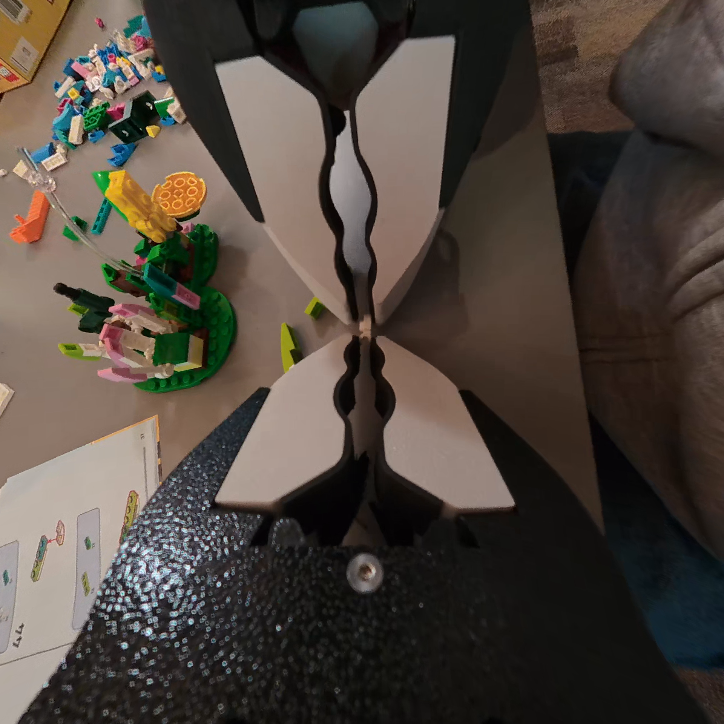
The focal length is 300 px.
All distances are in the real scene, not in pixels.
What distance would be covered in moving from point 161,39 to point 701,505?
0.255 m

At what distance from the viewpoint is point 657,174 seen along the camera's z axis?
15.3cm

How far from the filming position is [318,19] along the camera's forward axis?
88mm

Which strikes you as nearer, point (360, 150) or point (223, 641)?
point (223, 641)

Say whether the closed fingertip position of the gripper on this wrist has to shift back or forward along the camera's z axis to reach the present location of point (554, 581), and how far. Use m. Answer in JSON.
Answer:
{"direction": "back", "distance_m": 0.092}

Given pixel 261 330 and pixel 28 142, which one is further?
pixel 28 142

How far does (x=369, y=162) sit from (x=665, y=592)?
0.270 m

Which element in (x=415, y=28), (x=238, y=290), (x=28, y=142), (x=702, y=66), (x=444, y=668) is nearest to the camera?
(x=444, y=668)

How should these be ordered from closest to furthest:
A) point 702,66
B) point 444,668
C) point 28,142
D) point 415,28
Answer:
1. point 444,668
2. point 415,28
3. point 702,66
4. point 28,142

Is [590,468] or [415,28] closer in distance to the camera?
[415,28]

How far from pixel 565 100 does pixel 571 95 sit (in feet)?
0.071

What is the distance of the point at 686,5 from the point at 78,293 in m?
0.273

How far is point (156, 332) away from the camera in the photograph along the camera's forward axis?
6.33 inches

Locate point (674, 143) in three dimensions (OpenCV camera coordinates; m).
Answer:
(0.144, -0.100, 0.140)

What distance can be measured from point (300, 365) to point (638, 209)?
0.728 ft

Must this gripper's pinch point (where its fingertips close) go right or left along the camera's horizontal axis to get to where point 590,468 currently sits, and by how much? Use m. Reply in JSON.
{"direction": "right", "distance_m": 0.083}

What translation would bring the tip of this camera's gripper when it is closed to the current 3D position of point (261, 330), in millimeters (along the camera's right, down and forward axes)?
(-57, -8, 28)

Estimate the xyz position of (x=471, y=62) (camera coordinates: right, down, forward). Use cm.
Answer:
(2.9, -7.9, 8.0)

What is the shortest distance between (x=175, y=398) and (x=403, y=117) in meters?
0.175

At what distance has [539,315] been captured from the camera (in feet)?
0.428

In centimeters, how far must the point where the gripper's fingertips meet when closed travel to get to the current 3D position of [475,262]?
6.6

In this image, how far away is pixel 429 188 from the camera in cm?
9.9

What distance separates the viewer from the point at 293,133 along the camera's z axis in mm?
91

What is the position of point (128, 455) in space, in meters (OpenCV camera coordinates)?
(-0.135, 0.054, 0.175)

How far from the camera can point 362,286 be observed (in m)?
0.160

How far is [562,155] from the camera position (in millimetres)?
254

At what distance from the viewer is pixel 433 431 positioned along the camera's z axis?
8.1 cm
